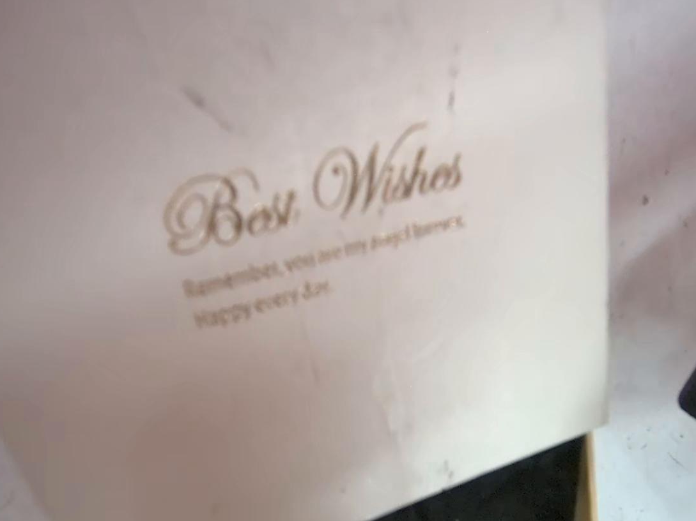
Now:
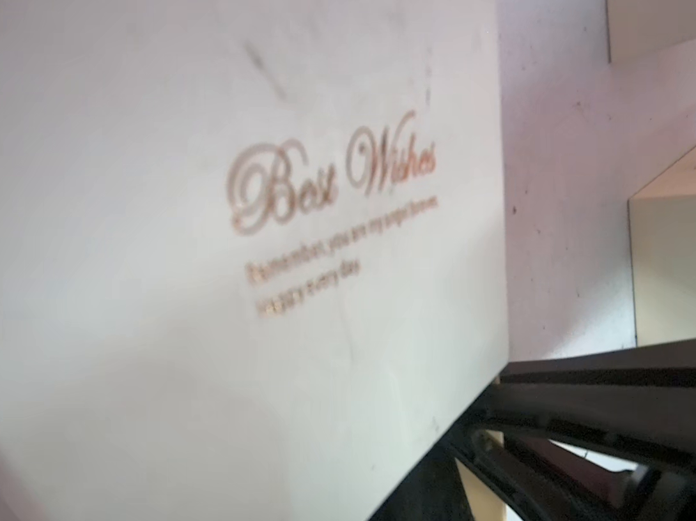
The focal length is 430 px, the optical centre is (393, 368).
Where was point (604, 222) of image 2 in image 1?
out of view
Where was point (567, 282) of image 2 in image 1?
out of view
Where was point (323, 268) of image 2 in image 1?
moved
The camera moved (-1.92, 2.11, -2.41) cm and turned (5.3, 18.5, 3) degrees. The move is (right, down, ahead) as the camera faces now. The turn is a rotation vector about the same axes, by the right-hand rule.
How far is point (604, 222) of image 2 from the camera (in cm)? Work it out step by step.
Match in image 1: out of view, so can't triangulate
Depth by eye ≈ 19.4 cm
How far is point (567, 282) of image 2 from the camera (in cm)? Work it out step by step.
Match in image 1: out of view, so can't triangulate
Depth by eye ≈ 18.6 cm
